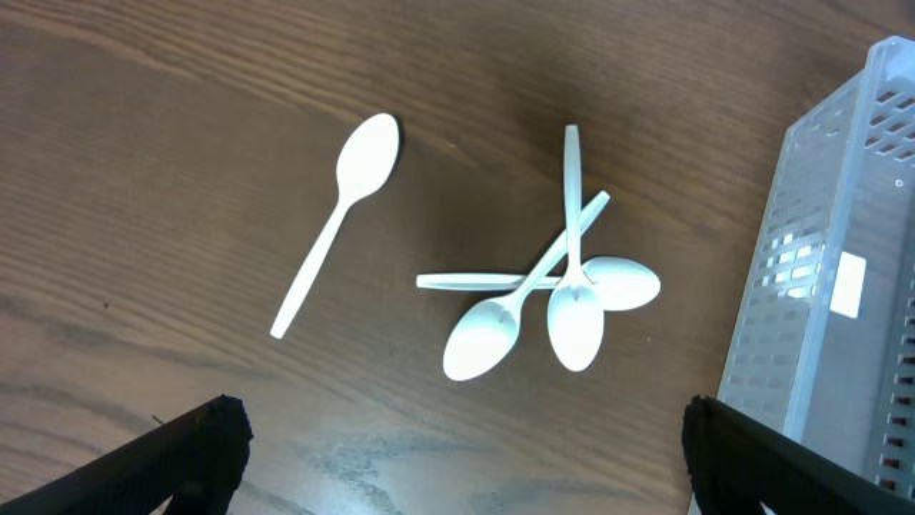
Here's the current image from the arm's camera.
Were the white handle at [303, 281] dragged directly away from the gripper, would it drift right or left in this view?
left
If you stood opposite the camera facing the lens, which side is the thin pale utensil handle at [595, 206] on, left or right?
left
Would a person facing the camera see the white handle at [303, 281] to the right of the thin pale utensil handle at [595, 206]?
yes
